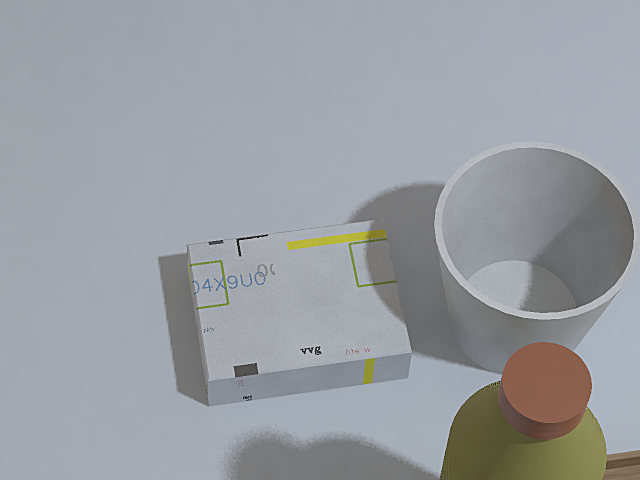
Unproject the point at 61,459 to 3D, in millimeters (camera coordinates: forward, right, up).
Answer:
(811, -109, -93)

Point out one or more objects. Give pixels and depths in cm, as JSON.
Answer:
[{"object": "box", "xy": [297, 312], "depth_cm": 82.0}]

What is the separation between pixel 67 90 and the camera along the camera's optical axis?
2.975 ft

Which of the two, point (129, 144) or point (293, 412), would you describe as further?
point (129, 144)

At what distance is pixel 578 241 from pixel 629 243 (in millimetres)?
48

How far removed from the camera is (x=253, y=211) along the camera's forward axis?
2.873 ft

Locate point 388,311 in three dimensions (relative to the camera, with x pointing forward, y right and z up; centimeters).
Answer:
(82.2, 2.9, -3.1)

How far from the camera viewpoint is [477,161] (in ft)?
2.63

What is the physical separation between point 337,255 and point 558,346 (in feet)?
0.68

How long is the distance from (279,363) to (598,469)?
178mm

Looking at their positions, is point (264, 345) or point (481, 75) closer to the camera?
point (264, 345)

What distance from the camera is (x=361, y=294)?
0.83 metres

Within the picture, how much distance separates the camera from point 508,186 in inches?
32.37

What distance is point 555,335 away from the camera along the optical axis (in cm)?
78.5

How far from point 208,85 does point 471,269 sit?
15.9 cm

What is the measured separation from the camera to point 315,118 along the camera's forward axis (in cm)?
90.3

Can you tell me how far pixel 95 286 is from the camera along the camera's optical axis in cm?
85.4

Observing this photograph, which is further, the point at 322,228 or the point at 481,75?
the point at 481,75
